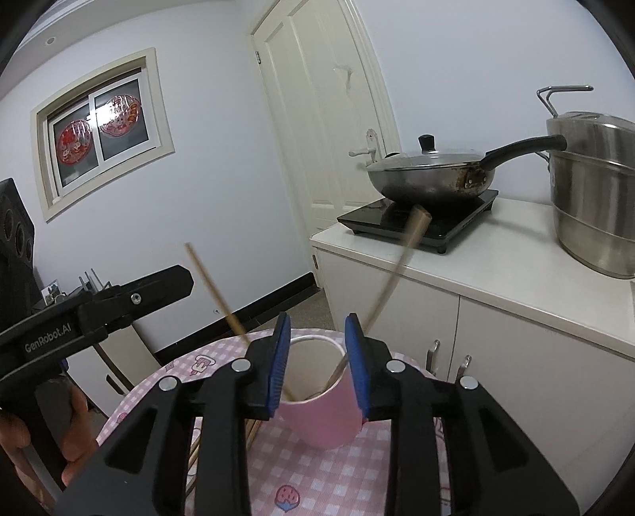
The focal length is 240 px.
If I drew a straight line from point 124,225 to the cup at pixel 321,420, how long would it be?

1.564 m

distance from camera to the cup at pixel 321,420?

0.176 m

What's the length of the vector from point 326,159 to point 182,343?

1.521 m

what is distance between point 389,402 and point 283,180

1.691 m

From the camera's point of view, which is nearer: point 389,402 or point 174,247?

point 389,402

How far back from the lens is point 182,343?

1.485 m

